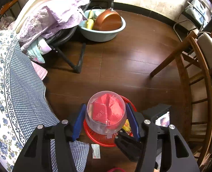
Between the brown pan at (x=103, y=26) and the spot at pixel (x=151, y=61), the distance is 17.6 inches.
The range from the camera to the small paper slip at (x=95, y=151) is 15.6 inches.
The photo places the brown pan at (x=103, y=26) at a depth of 19.1 inches.
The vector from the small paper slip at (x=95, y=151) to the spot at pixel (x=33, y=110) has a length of 15.4 inches.
